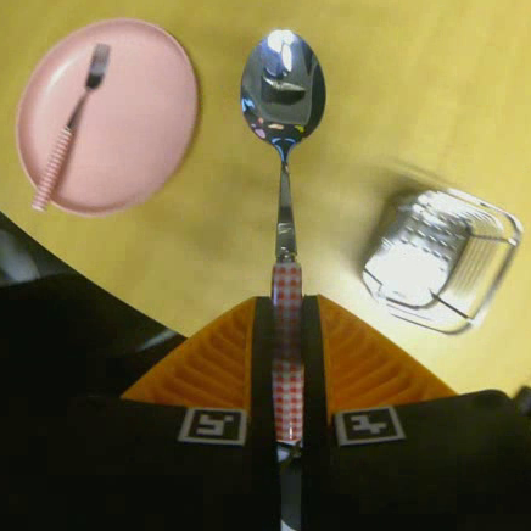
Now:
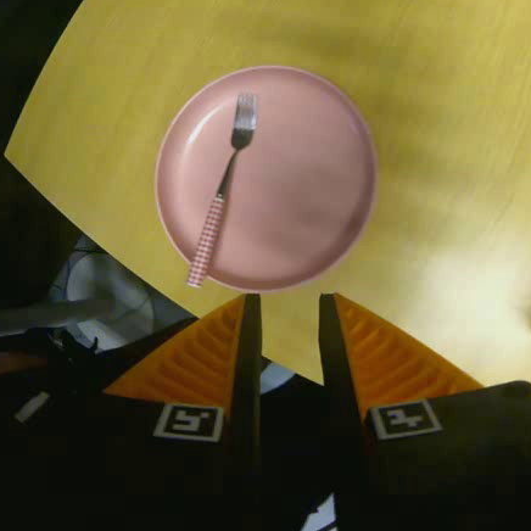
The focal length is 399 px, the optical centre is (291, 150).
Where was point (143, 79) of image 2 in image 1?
[23, 36]
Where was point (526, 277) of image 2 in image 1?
[340, 215]
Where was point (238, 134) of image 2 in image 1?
[91, 77]
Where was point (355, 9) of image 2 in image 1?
out of view
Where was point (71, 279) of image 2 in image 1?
out of view
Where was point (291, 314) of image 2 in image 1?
[123, 244]
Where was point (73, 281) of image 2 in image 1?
out of view
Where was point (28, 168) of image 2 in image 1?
out of view
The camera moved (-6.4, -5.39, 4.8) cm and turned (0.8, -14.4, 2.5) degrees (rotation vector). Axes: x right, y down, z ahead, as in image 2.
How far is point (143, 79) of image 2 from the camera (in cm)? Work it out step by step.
Same point in image 1: (23, 36)
Lens distortion: too large to triangulate
Estimated depth ≈ 43.3 cm
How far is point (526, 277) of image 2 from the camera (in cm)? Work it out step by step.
Same point in image 1: (340, 215)
Lens distortion: too large to triangulate
Estimated depth ≈ 26.9 cm
